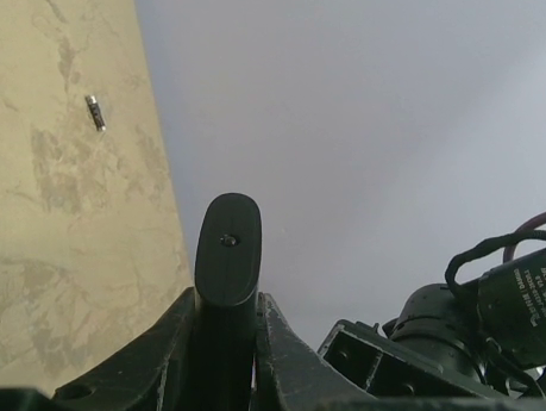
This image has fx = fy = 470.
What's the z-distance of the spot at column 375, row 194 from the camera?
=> Approximately 80.3 centimeters.
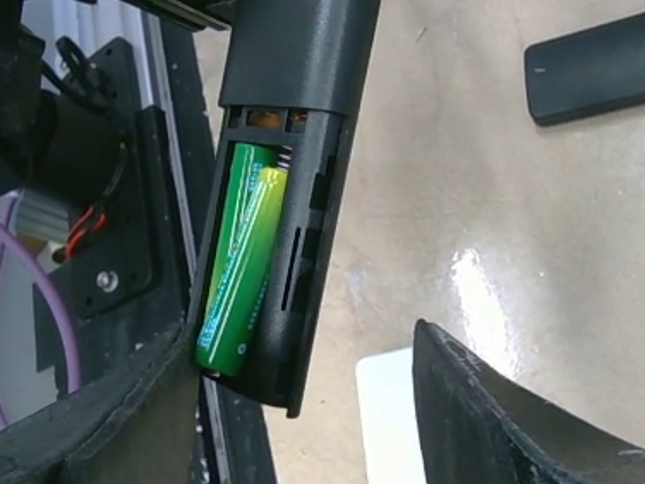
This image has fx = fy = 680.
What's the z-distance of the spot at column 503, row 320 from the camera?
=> Approximately 29.2 centimeters.
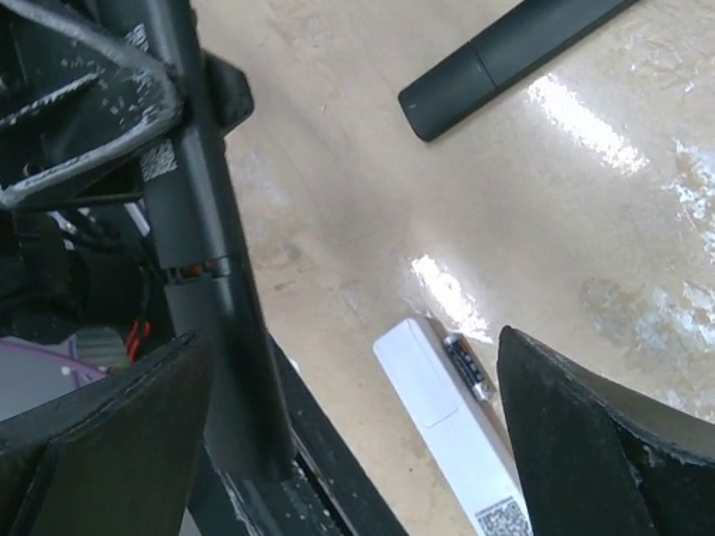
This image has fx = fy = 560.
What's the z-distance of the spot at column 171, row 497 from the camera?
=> Approximately 11.4 centimeters.
